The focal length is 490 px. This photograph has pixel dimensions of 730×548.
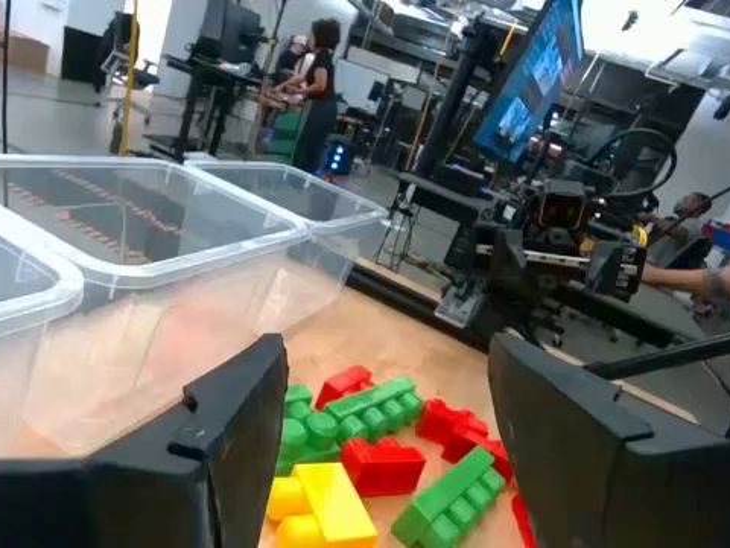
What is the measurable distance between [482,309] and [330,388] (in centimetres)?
36.3

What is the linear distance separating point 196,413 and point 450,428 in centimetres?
45.5

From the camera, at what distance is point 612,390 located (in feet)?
0.242

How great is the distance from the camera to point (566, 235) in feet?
1.920

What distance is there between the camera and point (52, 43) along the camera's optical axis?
4327 mm

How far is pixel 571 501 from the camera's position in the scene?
73 mm

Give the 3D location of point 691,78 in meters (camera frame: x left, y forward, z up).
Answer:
(-3.095, 4.915, 1.861)

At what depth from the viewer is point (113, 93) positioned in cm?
432.4

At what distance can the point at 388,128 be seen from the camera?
15.737ft

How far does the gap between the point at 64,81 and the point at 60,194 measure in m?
5.377

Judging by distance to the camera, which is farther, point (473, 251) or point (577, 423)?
point (473, 251)

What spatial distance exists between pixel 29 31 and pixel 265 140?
2506mm

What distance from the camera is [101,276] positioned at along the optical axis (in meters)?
0.252

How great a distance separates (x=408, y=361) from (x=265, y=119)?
12.191 ft

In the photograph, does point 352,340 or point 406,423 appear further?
point 352,340

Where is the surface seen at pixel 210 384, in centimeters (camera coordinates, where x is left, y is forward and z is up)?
(2.5, 7.9, -1.8)

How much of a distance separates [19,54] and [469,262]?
529.2 centimetres

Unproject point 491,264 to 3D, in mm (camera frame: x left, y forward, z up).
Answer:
(-150, 601, 12)

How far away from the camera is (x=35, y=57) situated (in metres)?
4.336

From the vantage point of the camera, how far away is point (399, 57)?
197.90 inches

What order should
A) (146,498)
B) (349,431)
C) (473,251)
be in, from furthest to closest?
(473,251)
(349,431)
(146,498)

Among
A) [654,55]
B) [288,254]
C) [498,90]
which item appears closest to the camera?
[288,254]
